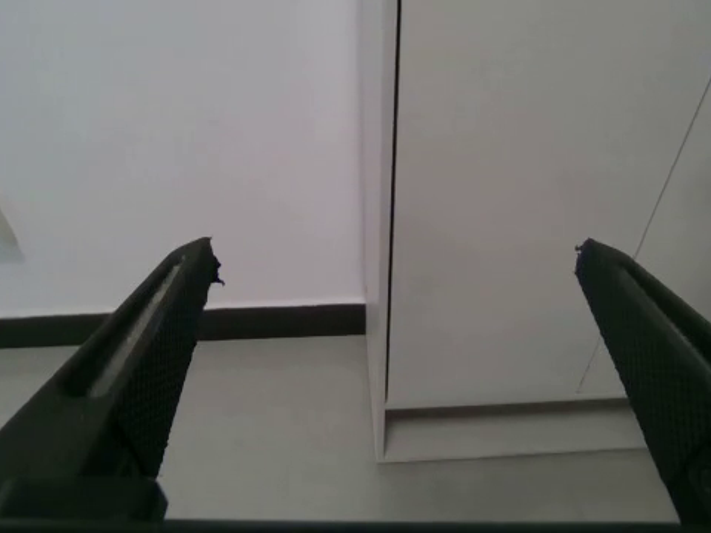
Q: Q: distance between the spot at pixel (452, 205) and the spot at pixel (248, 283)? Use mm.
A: They're about 400mm apart.
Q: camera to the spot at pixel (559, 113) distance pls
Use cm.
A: Approximately 33.4cm.
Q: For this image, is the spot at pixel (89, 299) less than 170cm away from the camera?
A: Yes.
